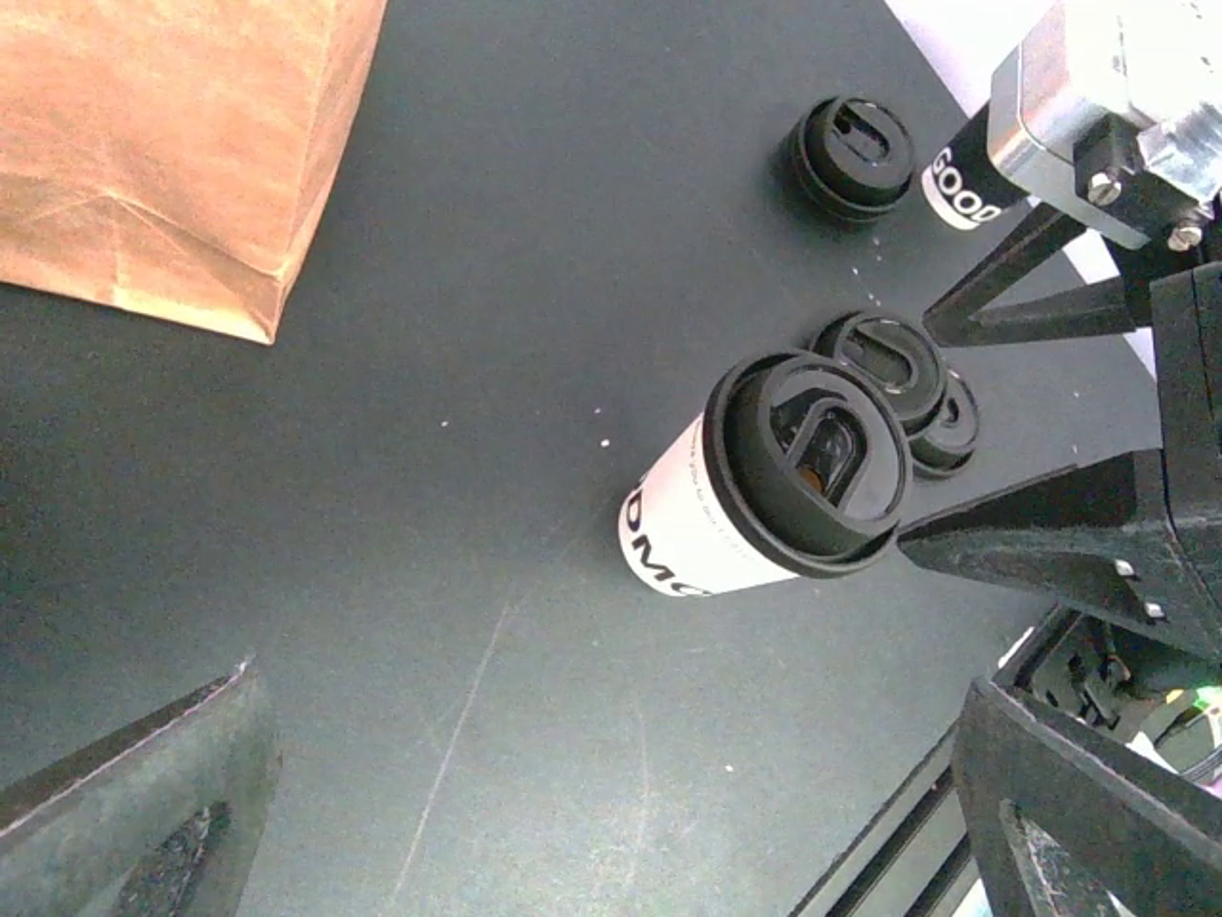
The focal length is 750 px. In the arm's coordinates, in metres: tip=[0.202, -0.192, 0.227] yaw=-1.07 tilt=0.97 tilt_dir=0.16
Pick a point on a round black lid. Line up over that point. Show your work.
Round black lid: at (821, 467)
Spot straight below the gripper: (366, 783)
Error right in the picture ≈ 0.126 m
Error up in the picture ≈ 0.104 m
Picture right, in the arm's axes = (cos(yaw), sin(yaw)) = (cos(-1.07), sin(-1.07)) = (0.480, -0.877)
Picture up, in the arm's axes = (-sin(yaw), cos(yaw)) = (0.877, 0.480)
Move = error right × picture right + error up × picture up = 0.126 × (0.480, -0.877) + 0.104 × (0.877, 0.480) = (0.152, -0.061) m
New position = tip + move = (0.202, -0.192) + (0.152, -0.061) = (0.354, -0.253) m
Length of the move = √(0.152² + (-0.061)²) = 0.164 m
Lined up before the move (within 0.02 m)? 0.164 ≥ 0.02, so no
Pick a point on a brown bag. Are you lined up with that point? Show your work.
Brown bag: at (176, 132)
Spot straight below the gripper: (366, 783)
Error right in the picture ≈ -0.097 m
Error up in the picture ≈ 0.171 m
Picture right, in the arm's axes = (cos(yaw), sin(yaw)) = (cos(-1.07), sin(-1.07)) = (0.480, -0.877)
Picture up, in the arm's axes = (-sin(yaw), cos(yaw)) = (0.877, 0.480)
Move = error right × picture right + error up × picture up = -0.097 × (0.480, -0.877) + 0.171 × (0.877, 0.480) = (0.103, 0.167) m
New position = tip + move = (0.202, -0.192) + (0.103, 0.167) = (0.305, -0.025) m
Length of the move = √(0.103² + 0.167²) = 0.196 m
Lined up (within 0.02 m)? 0.196 ≥ 0.02, so no
